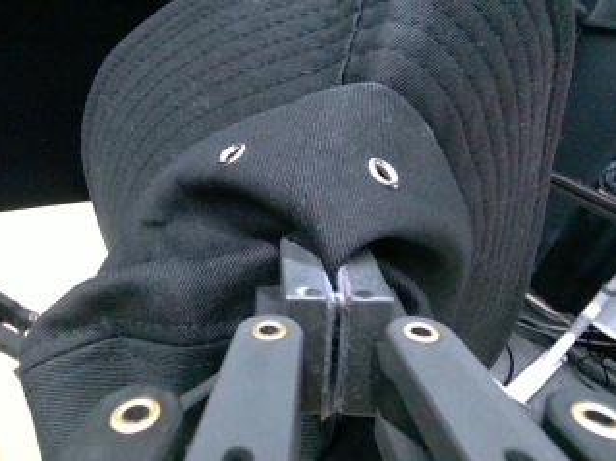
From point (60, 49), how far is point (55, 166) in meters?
0.298

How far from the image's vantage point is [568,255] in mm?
1927

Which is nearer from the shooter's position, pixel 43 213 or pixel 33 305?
pixel 33 305

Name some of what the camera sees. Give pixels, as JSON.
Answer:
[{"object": "black hat", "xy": [323, 182]}]

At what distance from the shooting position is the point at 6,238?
50.1 cm

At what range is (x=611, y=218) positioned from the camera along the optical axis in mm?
1219

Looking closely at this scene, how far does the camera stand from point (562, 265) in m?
1.957

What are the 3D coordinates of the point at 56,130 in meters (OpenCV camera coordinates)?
(-0.614, -0.246, 0.979)

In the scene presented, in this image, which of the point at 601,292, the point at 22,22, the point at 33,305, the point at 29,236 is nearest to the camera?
the point at 33,305

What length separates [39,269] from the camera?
0.472 m

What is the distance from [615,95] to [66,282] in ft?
5.922

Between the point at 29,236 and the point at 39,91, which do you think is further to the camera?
the point at 39,91

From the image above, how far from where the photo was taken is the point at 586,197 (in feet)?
4.220

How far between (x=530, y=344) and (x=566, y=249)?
45.7cm

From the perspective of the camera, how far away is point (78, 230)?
550mm

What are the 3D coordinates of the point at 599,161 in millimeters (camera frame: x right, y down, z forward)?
(1057, -253, 1601)

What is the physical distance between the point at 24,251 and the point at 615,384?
7.919ft

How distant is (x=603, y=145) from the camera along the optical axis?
1.588 m
